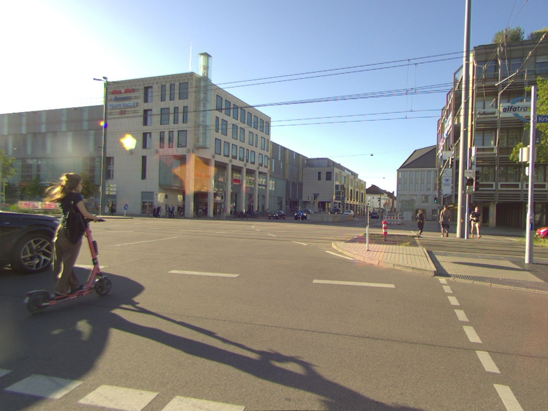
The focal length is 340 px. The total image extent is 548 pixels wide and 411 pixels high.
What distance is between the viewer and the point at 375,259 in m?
8.14

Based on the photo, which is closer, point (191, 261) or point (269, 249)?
point (191, 261)

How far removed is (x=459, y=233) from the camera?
719 inches

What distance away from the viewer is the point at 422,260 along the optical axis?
7.79 metres

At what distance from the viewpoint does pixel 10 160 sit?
35.1m

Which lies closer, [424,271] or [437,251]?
[424,271]

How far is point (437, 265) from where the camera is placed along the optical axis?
302 inches

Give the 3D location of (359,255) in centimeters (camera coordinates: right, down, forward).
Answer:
(224, 126, 872)

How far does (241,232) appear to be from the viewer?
15057 mm

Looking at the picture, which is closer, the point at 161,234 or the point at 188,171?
the point at 161,234

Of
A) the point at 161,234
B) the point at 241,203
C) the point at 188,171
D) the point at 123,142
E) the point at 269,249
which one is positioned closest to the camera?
the point at 269,249

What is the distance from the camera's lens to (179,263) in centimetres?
750

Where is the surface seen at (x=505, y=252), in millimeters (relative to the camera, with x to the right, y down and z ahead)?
(6920, 1352, 9716)

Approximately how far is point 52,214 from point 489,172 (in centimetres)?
4482

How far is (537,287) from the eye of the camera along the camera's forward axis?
5.71 m

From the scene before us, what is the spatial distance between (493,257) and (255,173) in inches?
2469

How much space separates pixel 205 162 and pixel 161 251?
52884 millimetres

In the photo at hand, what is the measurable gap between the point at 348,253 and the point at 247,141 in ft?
197

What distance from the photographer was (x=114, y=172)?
187 feet

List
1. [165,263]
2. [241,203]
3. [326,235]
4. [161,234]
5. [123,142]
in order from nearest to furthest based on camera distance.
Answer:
[165,263] < [161,234] < [326,235] < [123,142] < [241,203]

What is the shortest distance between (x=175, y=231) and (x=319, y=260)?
339 inches

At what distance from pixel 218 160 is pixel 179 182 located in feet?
30.2

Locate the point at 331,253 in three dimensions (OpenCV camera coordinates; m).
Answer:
(1.55, 1.27, 9.10)
